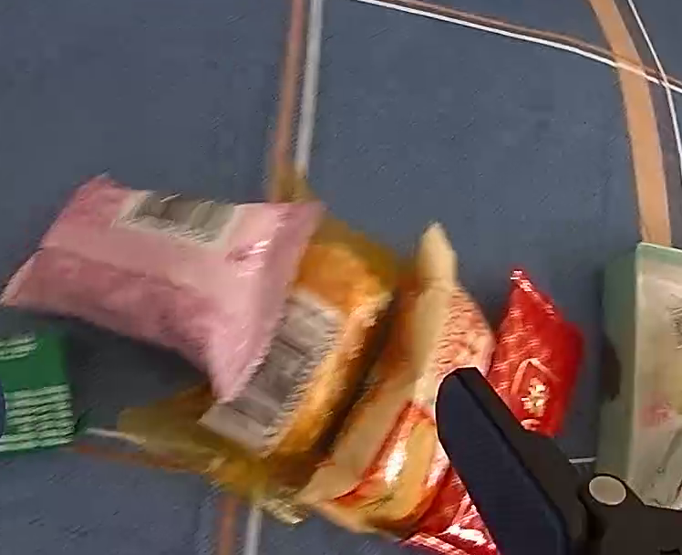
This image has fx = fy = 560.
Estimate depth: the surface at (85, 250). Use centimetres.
The surface at (85, 250) has a depth from the camera of 16.8 centimeters.

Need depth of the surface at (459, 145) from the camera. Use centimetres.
The surface at (459, 145) is at a depth of 25.8 centimeters.

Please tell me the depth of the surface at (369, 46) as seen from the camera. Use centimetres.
The estimated depth of the surface at (369, 46) from the camera is 26.2 centimeters.

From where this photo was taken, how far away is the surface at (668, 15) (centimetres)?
The picture puts the surface at (668, 15) at a depth of 35.2 centimeters.

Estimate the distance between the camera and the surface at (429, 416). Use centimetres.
The depth of the surface at (429, 416) is 17.8 centimeters.

